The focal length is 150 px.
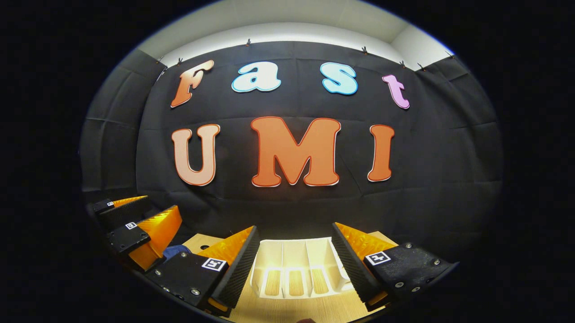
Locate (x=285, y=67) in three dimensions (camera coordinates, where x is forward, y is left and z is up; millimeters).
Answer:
(486, -7, 541)

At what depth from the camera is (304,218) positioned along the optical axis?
1.939 feet

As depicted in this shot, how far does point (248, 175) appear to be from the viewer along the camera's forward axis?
554mm

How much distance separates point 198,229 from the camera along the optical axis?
2.181 ft

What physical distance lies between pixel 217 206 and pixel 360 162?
651 millimetres

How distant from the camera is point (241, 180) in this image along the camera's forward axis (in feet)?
1.840

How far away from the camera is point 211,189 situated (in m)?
0.579

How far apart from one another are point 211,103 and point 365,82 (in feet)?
2.355

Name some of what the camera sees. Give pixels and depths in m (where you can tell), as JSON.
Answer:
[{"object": "wooden table", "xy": [288, 310]}, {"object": "blue schoolbag", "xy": [176, 251]}, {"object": "white bookshelf", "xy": [298, 268], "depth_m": 0.425}]

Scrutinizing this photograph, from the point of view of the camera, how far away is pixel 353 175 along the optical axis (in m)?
0.559

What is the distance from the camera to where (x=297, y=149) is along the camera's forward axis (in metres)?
0.524

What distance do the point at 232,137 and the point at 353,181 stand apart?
0.527m

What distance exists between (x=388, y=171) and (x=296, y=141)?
0.460m

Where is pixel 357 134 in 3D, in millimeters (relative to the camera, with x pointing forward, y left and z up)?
(530, -298, 189)

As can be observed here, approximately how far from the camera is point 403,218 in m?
0.623
